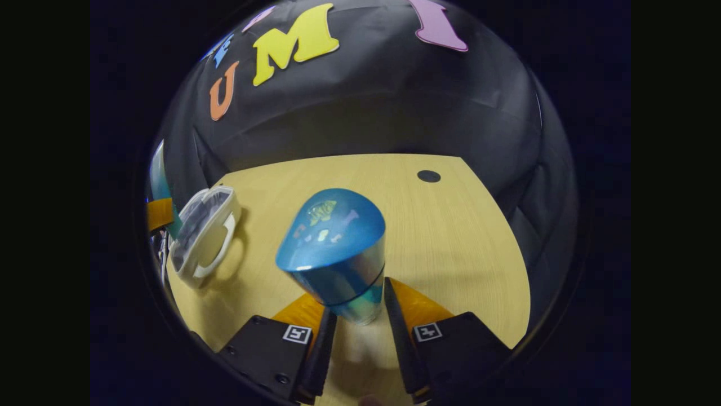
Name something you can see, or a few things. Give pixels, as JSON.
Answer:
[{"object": "tube", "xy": [160, 183]}, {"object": "blue cap", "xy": [337, 251]}, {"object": "suitcase", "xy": [204, 234]}]

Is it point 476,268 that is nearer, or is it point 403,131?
point 476,268

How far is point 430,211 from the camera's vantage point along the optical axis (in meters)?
0.30

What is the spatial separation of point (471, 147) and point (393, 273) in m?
0.54

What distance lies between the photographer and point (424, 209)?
0.30m

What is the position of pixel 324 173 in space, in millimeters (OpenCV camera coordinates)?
(-80, -132, 442)

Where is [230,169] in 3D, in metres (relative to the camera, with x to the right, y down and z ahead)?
(-0.560, -0.253, 0.647)

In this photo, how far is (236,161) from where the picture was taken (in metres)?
0.62

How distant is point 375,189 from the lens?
0.36 m

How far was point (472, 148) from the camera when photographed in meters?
0.48

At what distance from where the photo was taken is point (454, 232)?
25.4 cm

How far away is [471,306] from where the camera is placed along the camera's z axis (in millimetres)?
162

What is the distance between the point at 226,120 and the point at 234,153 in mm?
167

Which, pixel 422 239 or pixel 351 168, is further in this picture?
pixel 351 168

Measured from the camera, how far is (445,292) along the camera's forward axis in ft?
0.61

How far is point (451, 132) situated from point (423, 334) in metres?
0.60

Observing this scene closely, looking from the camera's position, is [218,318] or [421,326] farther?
[218,318]

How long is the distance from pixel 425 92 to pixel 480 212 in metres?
0.41
